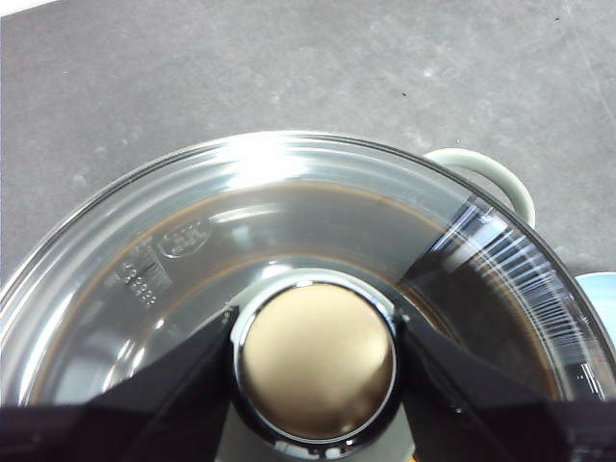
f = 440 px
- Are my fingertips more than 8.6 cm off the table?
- yep
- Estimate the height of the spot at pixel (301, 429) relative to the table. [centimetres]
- roughly 20.3 cm
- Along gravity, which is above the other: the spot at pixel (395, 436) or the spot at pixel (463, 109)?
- the spot at pixel (395, 436)
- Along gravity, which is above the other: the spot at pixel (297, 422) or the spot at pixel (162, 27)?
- the spot at pixel (297, 422)
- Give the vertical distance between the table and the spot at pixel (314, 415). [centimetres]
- roughly 20.4 cm
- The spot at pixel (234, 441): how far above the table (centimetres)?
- roughly 18.7 cm
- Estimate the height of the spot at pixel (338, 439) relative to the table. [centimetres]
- roughly 20.2 cm
